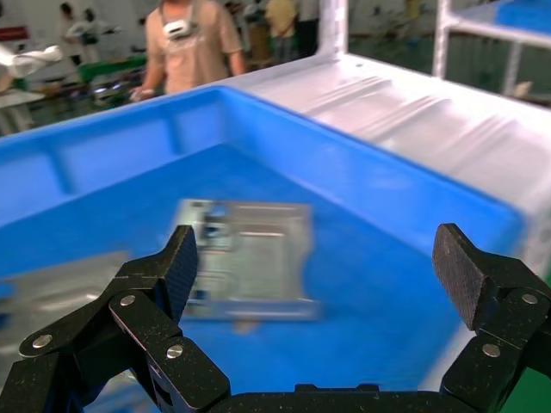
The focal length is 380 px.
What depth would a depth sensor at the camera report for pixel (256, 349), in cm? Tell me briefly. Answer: Roughly 26.4 cm.
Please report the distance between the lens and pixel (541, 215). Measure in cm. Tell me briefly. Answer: 35.6 cm from the camera.
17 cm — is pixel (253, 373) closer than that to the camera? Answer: no
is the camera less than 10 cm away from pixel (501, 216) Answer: no
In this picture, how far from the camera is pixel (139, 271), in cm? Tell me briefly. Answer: Roughly 12.4 cm from the viewpoint.
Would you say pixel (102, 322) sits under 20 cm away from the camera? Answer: yes
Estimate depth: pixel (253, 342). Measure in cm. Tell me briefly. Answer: 26.9 cm, roughly.
